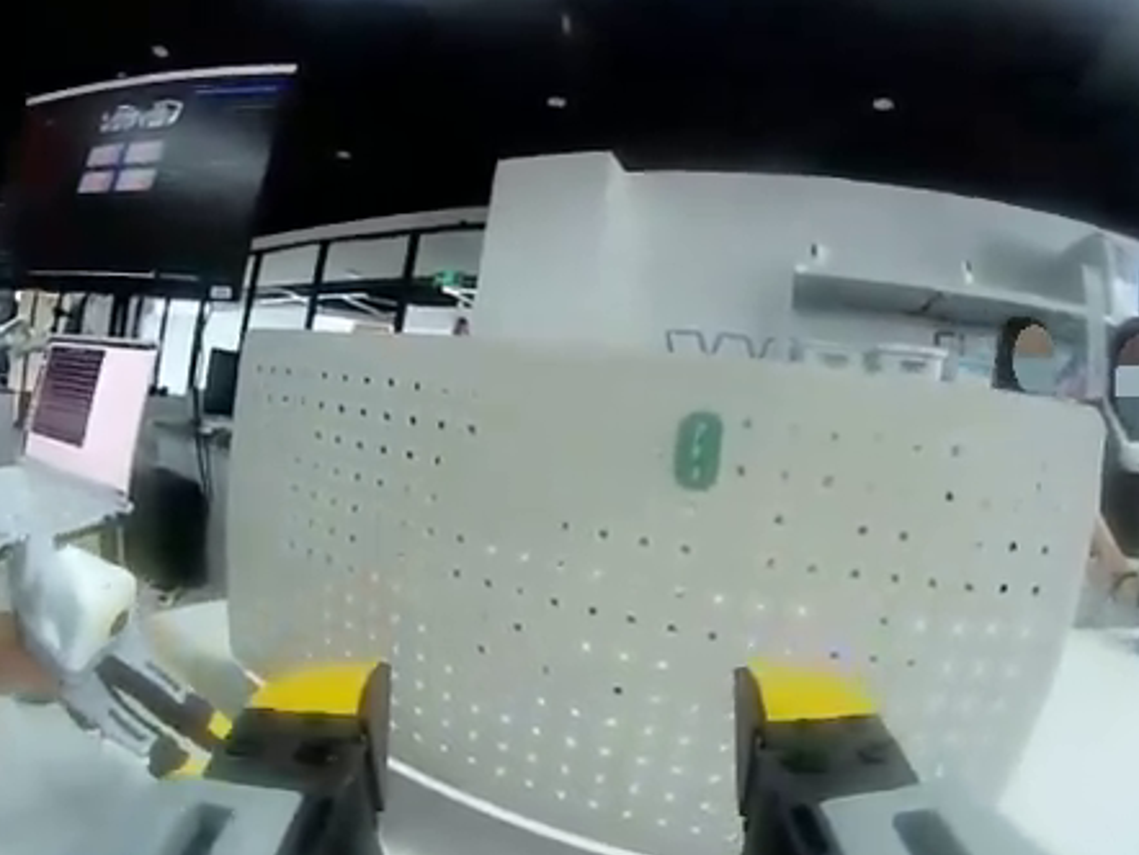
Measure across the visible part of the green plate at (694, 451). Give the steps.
Real size ~ 4.6 cm
Opposite edges: (693, 490), (701, 411)
Apparent size = sqrt((701 - 693)**2 + (490 - 411)**2) = 79 px
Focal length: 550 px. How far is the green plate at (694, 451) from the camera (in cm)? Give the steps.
Distance from the camera = focal length * real size / apparent size = 550 * 4.6 / 79 = 32.0 cm
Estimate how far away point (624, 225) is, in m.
2.886
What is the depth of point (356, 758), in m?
0.074
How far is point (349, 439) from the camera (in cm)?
41.5
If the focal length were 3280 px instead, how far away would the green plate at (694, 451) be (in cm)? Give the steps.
Distance from the camera = focal length * real size / apparent size = 3280 * 4.6 / 79 = 191.0 cm
